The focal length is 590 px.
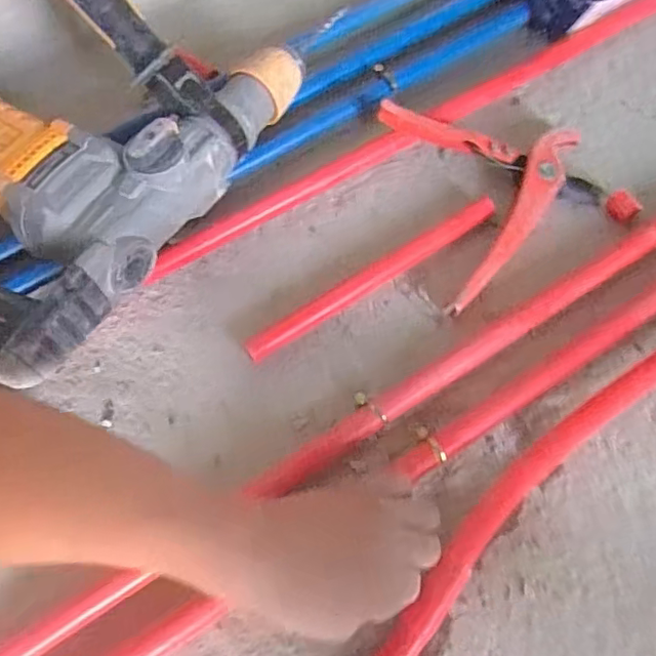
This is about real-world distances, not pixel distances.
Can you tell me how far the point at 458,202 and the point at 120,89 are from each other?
383mm

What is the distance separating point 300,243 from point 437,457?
0.220m

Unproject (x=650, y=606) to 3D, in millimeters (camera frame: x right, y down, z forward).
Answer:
(213, 184, 390)

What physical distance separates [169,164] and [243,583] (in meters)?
0.297

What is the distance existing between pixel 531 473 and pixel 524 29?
0.450 metres

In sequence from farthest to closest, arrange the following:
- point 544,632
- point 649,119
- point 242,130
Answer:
1. point 649,119
2. point 242,130
3. point 544,632

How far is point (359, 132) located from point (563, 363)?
0.908 feet

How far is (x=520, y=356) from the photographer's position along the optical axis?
46.9 centimetres

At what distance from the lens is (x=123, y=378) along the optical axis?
0.481m

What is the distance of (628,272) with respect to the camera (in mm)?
486

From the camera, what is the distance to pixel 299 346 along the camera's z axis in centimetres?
47.9

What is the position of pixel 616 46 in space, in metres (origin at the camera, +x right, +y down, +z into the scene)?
(0.287, -0.280, 0.589)

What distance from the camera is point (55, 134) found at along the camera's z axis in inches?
18.00

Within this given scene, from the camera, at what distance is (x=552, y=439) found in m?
0.408

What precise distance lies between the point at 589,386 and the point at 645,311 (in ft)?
0.254

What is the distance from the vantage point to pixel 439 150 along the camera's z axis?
54.8 cm

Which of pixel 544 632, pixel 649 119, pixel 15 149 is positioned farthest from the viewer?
pixel 649 119

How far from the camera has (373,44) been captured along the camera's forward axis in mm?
606

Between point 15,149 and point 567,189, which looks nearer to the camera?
point 15,149

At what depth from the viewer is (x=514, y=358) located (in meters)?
0.469

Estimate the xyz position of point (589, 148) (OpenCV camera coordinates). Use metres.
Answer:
(0.246, -0.169, 0.556)

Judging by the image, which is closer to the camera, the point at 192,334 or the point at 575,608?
the point at 575,608
